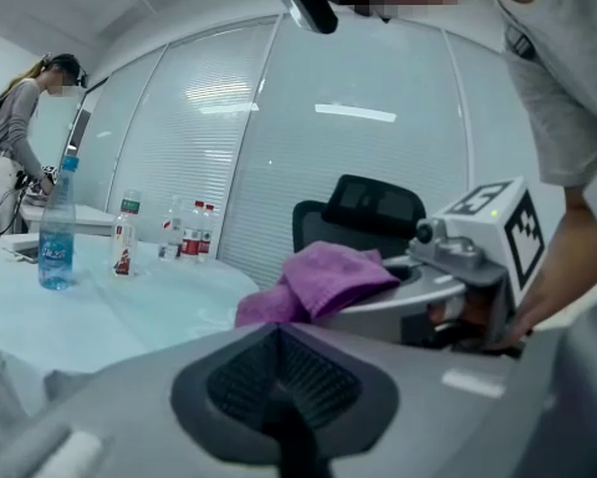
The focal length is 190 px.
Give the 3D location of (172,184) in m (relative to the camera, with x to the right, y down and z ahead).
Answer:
(-0.732, -0.319, 0.917)

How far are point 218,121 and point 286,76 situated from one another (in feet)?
1.52

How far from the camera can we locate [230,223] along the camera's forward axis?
866 mm

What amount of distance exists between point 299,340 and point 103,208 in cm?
182.6

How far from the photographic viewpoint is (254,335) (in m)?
0.09

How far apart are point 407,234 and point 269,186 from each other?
23.98 inches

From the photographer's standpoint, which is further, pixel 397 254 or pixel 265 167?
pixel 265 167

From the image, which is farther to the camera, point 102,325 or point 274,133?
point 274,133

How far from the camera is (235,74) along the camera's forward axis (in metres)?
0.88

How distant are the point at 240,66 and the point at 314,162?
2.765 ft

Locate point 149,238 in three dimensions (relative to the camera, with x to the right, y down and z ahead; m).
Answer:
(-0.905, 0.003, 0.933)

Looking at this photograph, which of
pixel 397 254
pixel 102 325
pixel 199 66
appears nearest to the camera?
pixel 102 325

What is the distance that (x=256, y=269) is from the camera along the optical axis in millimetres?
844

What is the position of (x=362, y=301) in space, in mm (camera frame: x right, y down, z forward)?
(41, 40, 117)

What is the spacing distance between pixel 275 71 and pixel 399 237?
107.8cm

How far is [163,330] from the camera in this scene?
21.9 cm

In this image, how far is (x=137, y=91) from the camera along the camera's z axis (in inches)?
39.82

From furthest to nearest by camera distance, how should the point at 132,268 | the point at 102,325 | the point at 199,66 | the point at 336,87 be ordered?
the point at 199,66 → the point at 336,87 → the point at 132,268 → the point at 102,325

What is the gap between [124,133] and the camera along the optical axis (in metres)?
1.00

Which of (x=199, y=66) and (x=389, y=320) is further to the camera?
(x=199, y=66)

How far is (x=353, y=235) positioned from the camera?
646 mm

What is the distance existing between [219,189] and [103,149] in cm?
146.0

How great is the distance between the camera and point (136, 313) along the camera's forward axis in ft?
0.74
